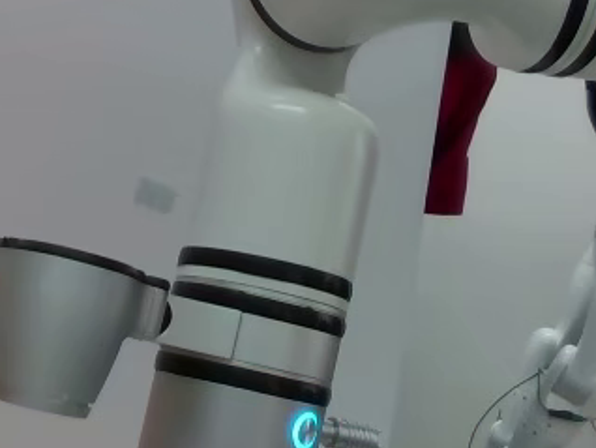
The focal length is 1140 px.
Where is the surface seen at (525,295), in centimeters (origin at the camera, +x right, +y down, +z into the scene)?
(46.3, 14.7, 237.6)

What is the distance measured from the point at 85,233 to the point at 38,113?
0.326 ft

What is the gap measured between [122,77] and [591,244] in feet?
4.91

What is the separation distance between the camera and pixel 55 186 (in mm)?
873

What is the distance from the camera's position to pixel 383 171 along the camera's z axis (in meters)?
0.86

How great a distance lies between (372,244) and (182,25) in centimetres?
22.0

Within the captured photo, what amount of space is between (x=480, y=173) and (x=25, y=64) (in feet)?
5.30

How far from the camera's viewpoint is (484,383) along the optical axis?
2.38 metres

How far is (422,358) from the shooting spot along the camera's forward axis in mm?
2384

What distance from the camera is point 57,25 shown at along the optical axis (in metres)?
0.88

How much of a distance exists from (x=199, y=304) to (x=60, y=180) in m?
0.52

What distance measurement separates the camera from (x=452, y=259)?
7.828 feet

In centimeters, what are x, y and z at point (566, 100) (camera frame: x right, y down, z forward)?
(53.9, -24.7, 238.7)

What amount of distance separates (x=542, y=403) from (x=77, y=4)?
1275 millimetres

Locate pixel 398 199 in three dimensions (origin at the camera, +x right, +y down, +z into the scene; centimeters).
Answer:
(7.5, -1.8, 86.8)

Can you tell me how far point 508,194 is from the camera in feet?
7.82

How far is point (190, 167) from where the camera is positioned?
0.87 m

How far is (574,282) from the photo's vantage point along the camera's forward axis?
7.364 feet
